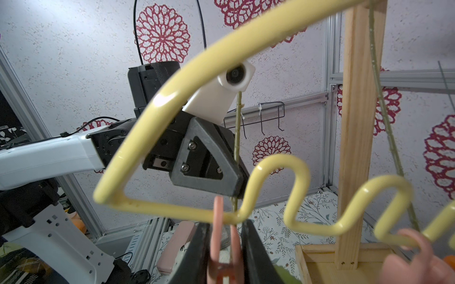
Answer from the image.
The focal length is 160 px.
my fingertips and the pink clothespin at pixel (x=218, y=270), less than 1cm apart? Reply YES or NO. -> NO
